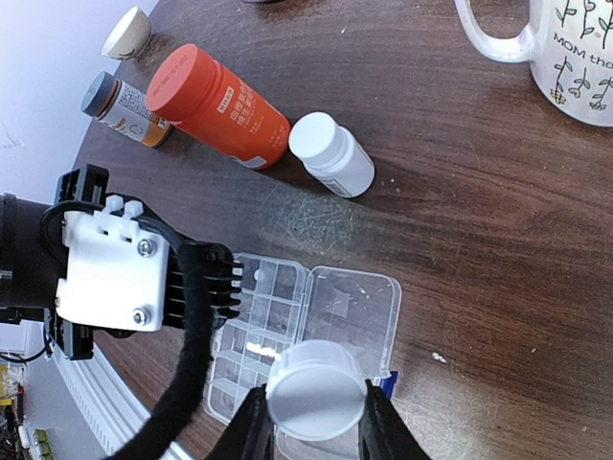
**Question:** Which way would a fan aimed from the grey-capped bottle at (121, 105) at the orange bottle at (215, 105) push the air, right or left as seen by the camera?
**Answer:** Right.

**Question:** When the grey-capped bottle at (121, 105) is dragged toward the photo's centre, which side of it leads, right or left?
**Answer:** Right.

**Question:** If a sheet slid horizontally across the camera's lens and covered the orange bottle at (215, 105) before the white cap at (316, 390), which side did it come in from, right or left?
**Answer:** Left.

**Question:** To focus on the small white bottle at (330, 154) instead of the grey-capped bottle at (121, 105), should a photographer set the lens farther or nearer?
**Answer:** Nearer.

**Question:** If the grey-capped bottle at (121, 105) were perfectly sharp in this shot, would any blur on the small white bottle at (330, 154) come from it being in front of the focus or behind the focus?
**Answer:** In front of the focus.

